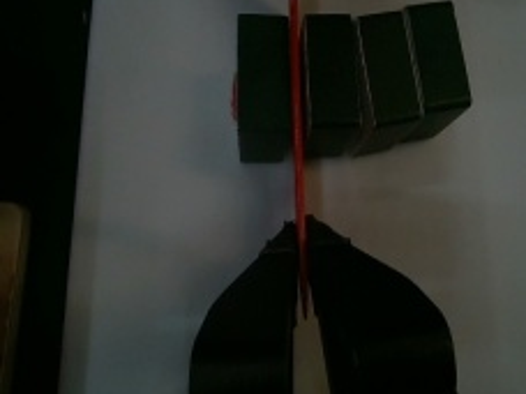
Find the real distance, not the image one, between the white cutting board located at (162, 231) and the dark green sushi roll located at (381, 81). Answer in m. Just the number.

0.097

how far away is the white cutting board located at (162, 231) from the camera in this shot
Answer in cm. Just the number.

14.5

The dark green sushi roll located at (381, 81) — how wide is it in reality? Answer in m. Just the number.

0.021

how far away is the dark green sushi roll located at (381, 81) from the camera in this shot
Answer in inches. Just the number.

5.2

